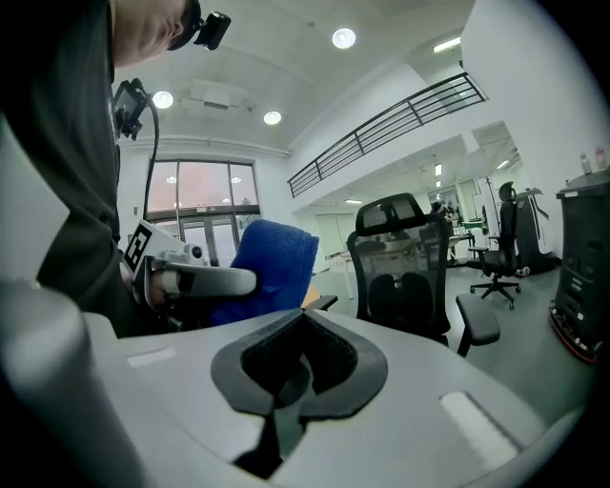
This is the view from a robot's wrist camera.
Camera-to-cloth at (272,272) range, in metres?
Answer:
0.13 meters
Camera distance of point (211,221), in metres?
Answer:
3.85 meters
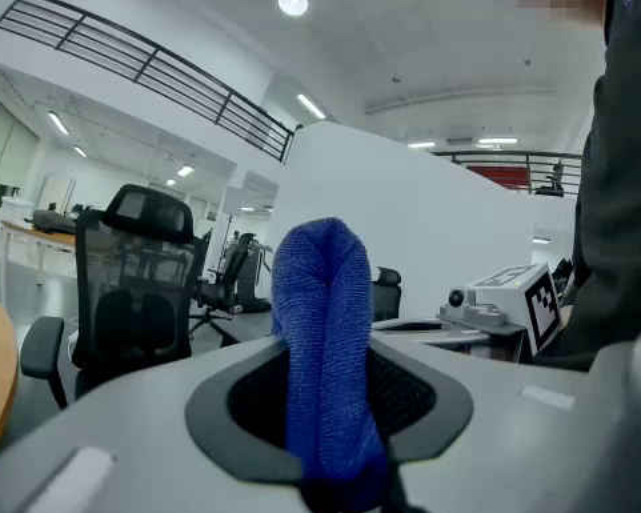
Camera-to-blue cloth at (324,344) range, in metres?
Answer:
0.09 meters
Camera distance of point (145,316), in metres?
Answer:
0.60 meters
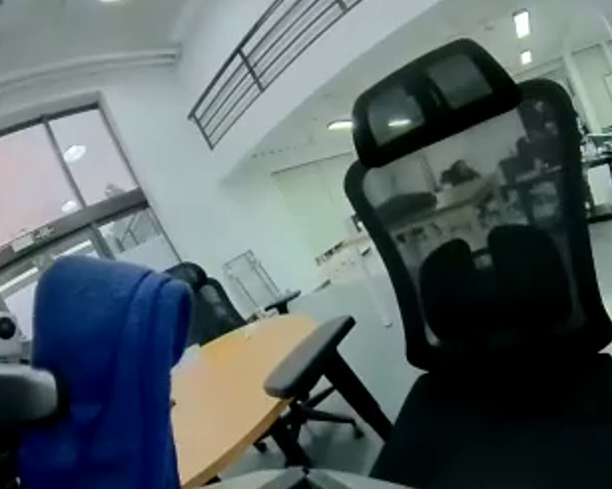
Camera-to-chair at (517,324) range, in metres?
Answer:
0.53 meters
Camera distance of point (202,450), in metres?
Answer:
0.44 meters
